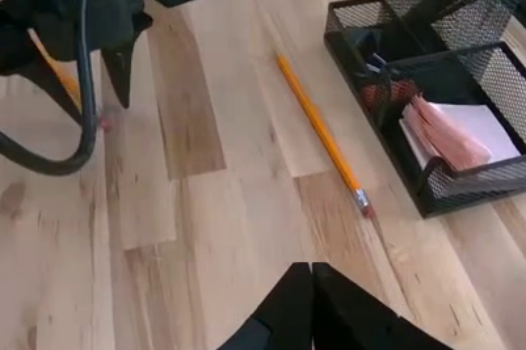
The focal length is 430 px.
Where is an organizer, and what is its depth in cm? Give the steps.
Pixel: (472, 75)
Edges: (375, 129), (512, 52)
Apparent span = √((512 − 375)² + (129 − 52)²) = 157 px
True span ≈ 11.3 cm
Depth = focal length × true span ÷ apparent span = 430 × 11.3 ÷ 157 = 30.9 cm
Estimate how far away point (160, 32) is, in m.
0.40
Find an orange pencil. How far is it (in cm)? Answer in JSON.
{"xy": [318, 125], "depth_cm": 33.2}
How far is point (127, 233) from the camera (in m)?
0.28
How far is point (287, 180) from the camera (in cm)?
30.8
